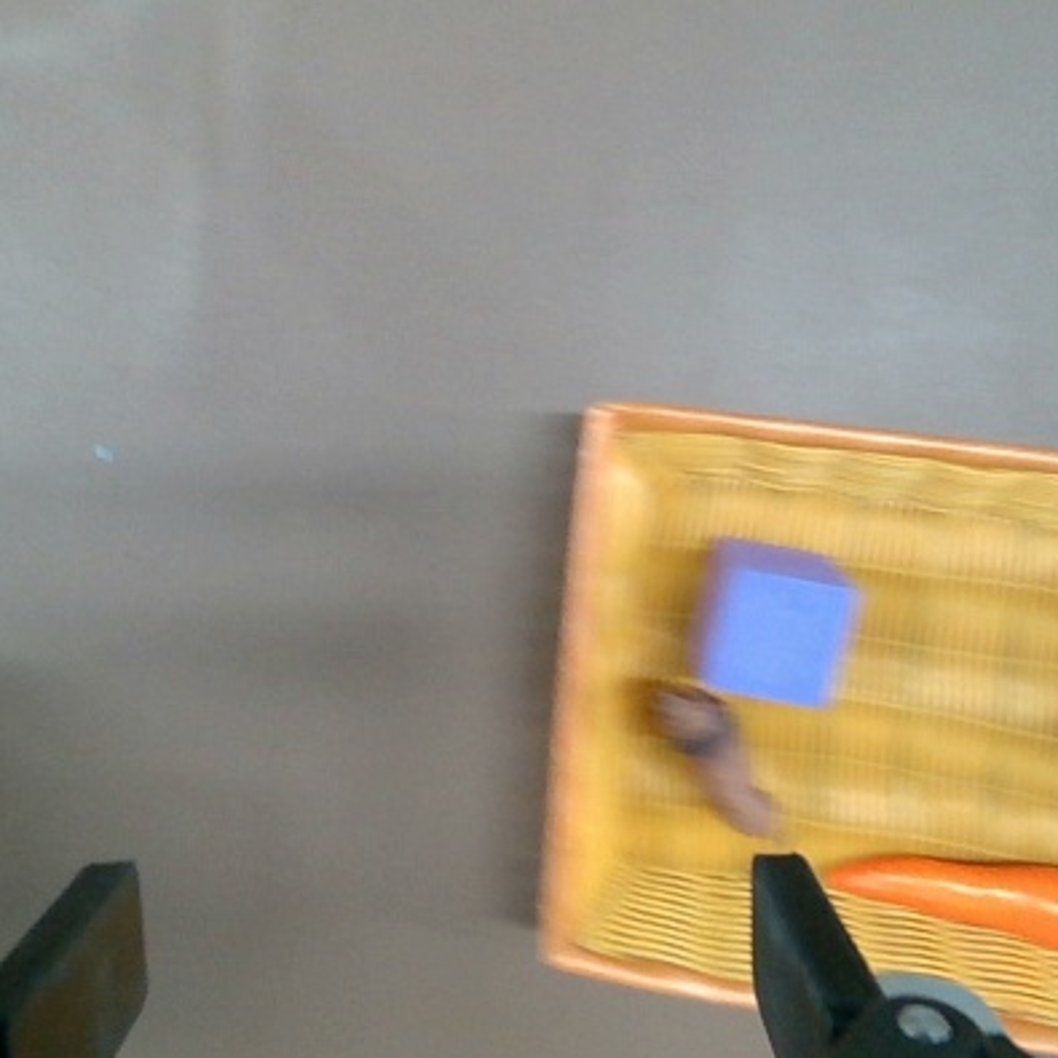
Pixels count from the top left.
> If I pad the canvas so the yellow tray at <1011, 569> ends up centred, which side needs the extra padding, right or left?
right
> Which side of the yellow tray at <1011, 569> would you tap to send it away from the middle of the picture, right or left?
left
